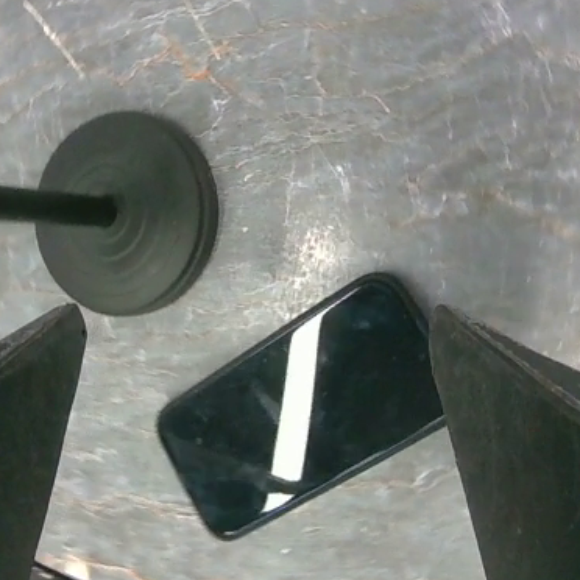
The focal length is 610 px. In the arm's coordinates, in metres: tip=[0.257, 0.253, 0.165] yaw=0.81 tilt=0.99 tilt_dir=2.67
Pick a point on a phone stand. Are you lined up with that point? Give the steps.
Phone stand: at (122, 209)
Where the gripper would land if lowered vertically: (380, 296)
Error right in the picture ≈ -0.133 m
Error up in the picture ≈ 0.044 m
Picture right, in the arm's axes = (cos(yaw), sin(yaw)) = (cos(0.81), sin(0.81)) = (0.689, 0.724)
Picture up, in the arm's axes = (-sin(yaw), cos(yaw)) = (-0.724, 0.689)
Move = error right * picture right + error up * picture up = -0.133 * (0.689, 0.724) + 0.044 * (-0.724, 0.689) = (-0.123, -0.066) m
Goal = tip + move = (0.257, 0.253) + (-0.123, -0.066) = (0.134, 0.187) m
Length of the move = sqrt((-0.123)^2 + (-0.066)^2) = 0.140 m
Lined up (within 0.02 m)? 0.140 >= 0.02, so no
